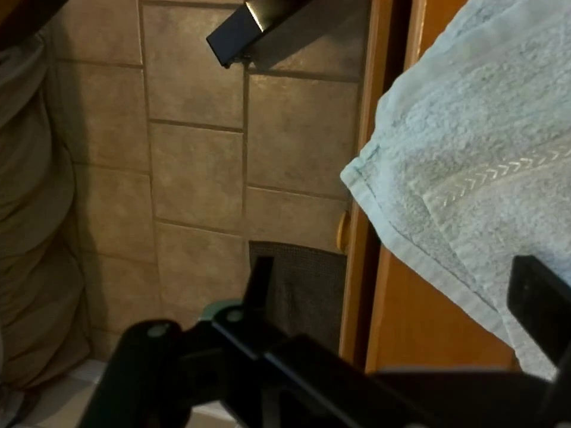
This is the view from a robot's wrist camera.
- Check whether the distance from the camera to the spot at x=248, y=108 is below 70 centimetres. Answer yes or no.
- No
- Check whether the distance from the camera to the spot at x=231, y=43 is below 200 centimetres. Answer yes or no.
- Yes
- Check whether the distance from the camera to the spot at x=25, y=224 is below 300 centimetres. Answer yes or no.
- Yes
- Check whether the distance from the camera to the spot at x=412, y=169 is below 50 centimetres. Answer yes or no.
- Yes
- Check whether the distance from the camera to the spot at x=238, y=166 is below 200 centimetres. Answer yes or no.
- Yes
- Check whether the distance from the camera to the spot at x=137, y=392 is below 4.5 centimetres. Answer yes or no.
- No
